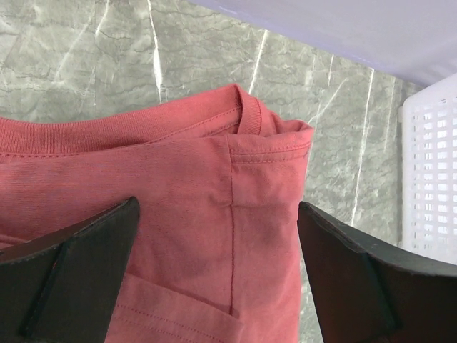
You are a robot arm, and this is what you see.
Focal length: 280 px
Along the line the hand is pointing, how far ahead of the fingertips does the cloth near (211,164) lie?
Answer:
around 27 millimetres
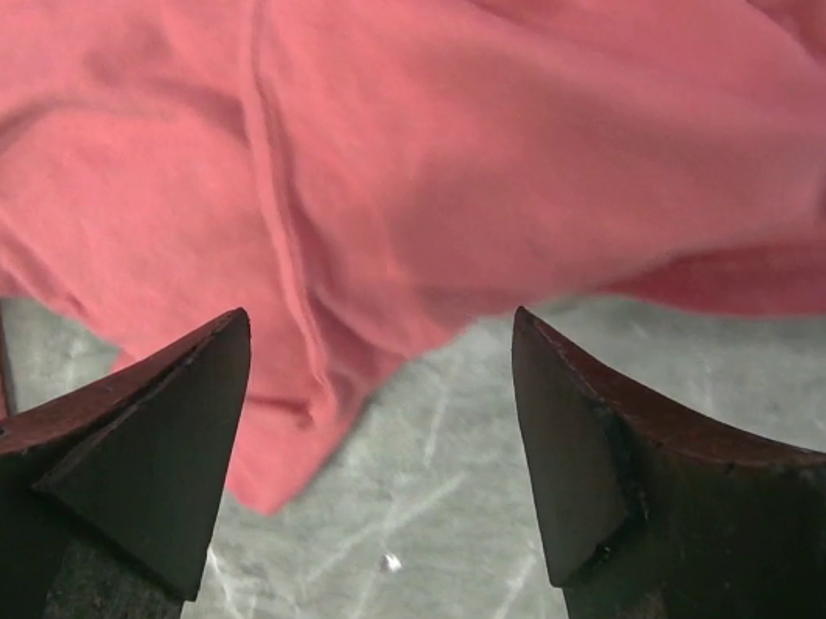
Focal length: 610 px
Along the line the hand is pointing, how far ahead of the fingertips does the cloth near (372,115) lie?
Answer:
around 49 millimetres
